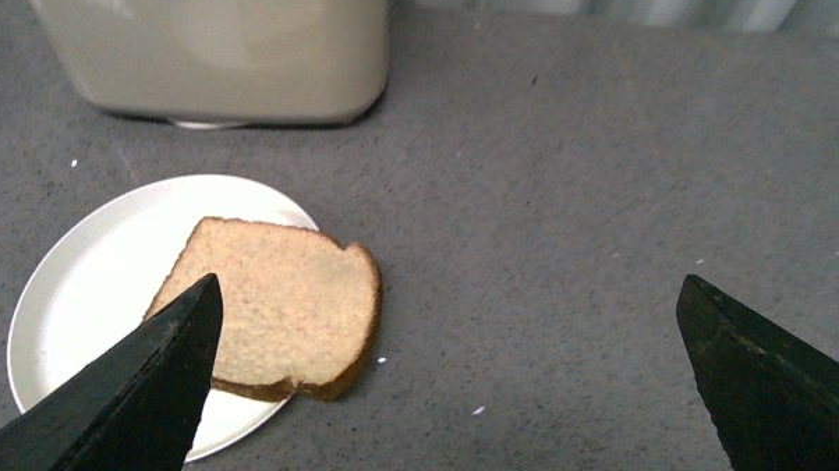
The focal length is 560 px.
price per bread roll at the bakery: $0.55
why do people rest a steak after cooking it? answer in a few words to keep the juices in
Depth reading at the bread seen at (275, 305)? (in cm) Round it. 32 cm
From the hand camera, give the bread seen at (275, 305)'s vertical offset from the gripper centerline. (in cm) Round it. down by 16 cm
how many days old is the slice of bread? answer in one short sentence i can't tell how old the bread is from a photo.
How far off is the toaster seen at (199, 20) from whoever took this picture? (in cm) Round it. 36 cm
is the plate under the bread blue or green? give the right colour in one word white
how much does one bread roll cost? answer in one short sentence one bread roll costs $0.55.
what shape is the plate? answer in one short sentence the plate is round.
